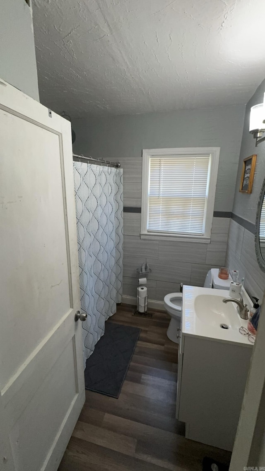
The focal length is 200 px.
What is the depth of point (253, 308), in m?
1.281
